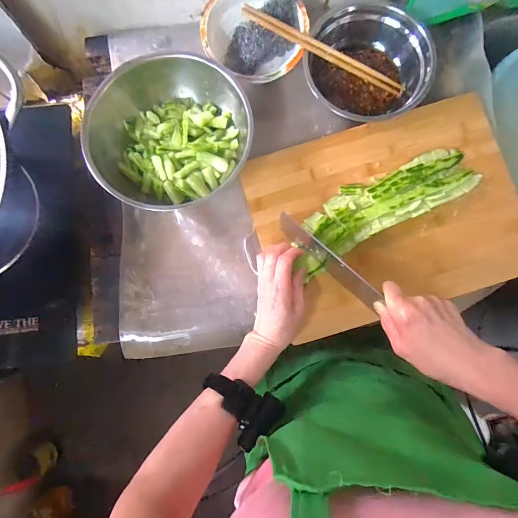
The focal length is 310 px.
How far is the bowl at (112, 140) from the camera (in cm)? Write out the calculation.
Opposite edges: (80, 132), (252, 132)
Physical span ≈ 24.6 cm
Span in pixels = 252 - 80 = 172 px
Distance from the camera = focal length * physical span / span in pixels = 310 * 24.6 / 172 = 44.3 cm
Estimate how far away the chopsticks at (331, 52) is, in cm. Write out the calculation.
Opposite edges: (241, 8), (402, 92)
Physical span ≈ 26.2 cm
Span in pixels = sqrt((402 - 241)^2 + (92 - 8)^2) = 182 px
Distance from the camera = focal length * physical span / span in pixels = 310 * 26.2 / 182 = 44.6 cm
